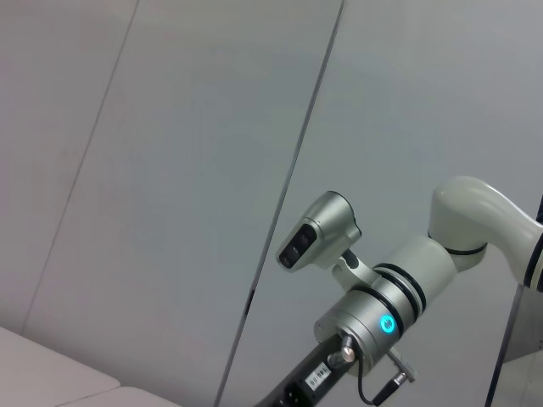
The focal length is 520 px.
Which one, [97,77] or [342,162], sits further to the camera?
[97,77]

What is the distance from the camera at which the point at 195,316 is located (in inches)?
34.12

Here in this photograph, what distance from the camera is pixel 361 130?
84.8 centimetres

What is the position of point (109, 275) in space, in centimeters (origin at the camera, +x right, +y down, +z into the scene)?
(-27.7, 12.2, 91.7)

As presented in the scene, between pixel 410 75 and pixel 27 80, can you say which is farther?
pixel 27 80

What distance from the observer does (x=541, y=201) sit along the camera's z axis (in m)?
0.773

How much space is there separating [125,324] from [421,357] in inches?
19.21

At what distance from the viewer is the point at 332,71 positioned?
0.875 meters

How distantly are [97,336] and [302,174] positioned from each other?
45.4cm

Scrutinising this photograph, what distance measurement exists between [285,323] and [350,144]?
12.20 inches

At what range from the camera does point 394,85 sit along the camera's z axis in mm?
846

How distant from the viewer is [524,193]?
77.9 centimetres

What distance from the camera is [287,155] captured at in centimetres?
87.1

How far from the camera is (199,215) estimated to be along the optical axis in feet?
2.929

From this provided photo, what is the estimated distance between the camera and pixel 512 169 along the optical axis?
0.787m

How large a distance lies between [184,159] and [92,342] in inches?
14.04

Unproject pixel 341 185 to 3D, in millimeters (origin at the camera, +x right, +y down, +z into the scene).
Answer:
(123, -36, 842)

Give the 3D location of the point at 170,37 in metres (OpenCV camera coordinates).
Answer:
(-0.175, -0.313, 0.960)

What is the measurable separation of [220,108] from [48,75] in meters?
0.363

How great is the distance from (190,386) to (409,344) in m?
0.356
